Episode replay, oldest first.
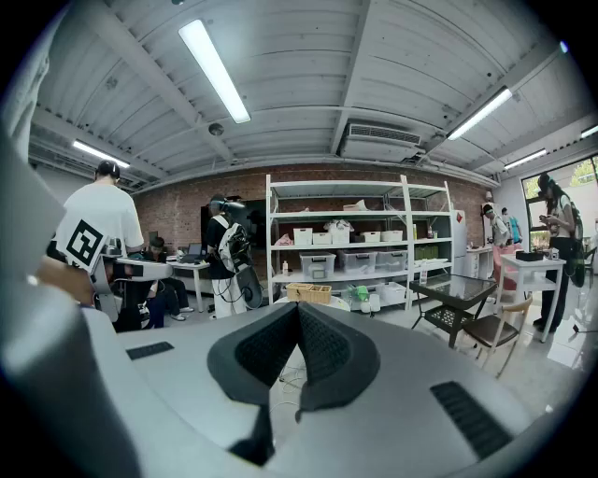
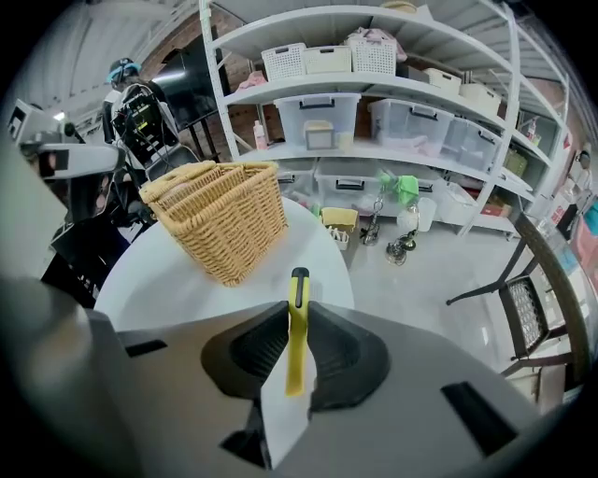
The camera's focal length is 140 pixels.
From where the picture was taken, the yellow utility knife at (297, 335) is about 0.10 m away.
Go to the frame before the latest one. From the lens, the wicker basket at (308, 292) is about 0.89 m away.
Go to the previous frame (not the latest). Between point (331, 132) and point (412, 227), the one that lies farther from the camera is point (331, 132).
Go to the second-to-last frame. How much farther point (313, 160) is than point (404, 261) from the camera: 0.66 m.
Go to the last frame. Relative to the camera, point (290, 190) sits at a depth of 1.01 m.
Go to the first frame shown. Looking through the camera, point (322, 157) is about 2.27 m away.
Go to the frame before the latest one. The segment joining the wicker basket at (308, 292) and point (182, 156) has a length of 3.47 m.
